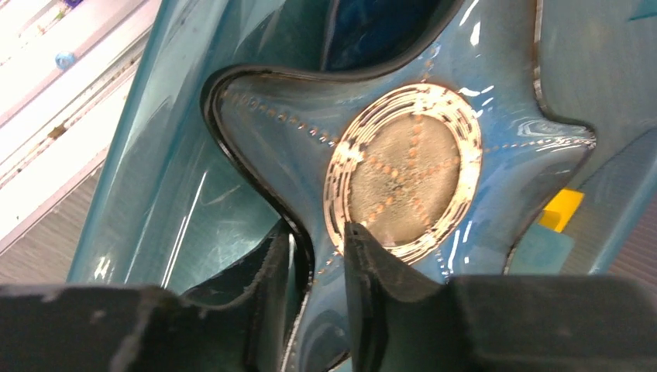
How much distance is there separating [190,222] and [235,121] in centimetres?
8.7

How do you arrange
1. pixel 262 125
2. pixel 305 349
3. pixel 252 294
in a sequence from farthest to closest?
1. pixel 305 349
2. pixel 262 125
3. pixel 252 294

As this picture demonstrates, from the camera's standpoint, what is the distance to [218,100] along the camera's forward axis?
3.98 inches

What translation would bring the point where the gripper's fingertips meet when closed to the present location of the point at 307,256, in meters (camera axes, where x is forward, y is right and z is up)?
(-0.020, -0.005, -0.008)

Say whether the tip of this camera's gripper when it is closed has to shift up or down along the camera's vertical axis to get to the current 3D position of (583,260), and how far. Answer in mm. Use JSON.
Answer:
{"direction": "down", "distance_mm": 25}

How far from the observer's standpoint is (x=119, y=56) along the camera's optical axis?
0.553 ft

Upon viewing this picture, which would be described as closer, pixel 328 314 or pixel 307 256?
pixel 307 256

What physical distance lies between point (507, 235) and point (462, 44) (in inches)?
4.35

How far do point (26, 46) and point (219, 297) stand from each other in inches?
7.01

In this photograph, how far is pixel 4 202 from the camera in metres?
0.164

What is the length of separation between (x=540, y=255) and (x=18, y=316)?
0.243 meters

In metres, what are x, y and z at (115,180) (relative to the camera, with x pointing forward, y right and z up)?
(0.089, -0.057, 0.002)

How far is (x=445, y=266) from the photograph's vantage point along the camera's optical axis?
7.48 inches

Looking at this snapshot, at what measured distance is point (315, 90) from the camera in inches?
4.96

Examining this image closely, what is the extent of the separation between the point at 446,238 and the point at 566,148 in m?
0.083

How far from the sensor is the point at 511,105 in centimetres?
17.1

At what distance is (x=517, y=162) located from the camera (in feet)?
0.608

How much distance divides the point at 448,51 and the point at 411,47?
0.028 meters

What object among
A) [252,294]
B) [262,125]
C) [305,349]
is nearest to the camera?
[252,294]

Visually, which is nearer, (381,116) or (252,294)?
(252,294)

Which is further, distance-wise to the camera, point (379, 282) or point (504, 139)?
point (504, 139)

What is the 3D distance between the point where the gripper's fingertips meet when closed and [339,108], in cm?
5.3

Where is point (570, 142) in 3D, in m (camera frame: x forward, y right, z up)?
(0.183, 0.134, 0.025)

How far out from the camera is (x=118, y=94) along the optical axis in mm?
170

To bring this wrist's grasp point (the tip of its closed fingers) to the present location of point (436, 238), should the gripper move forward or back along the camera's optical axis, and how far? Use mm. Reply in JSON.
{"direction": "forward", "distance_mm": 34}

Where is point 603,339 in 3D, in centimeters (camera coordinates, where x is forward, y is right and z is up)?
(3.2, 2.6, -1.5)

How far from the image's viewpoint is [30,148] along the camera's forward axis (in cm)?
16.4
